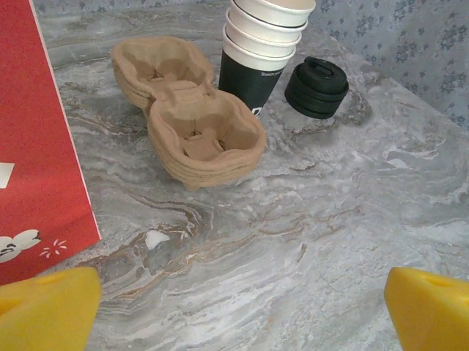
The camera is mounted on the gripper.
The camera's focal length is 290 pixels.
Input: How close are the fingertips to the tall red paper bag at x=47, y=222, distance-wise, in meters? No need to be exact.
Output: ~0.16 meters
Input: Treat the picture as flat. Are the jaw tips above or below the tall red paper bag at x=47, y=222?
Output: below
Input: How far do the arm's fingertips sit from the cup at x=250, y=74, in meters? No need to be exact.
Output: ~0.28 meters
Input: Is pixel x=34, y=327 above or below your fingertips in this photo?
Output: below
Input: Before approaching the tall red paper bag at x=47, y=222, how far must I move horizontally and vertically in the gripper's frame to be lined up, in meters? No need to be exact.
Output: left: 0.13 meters, then down: 0.04 meters
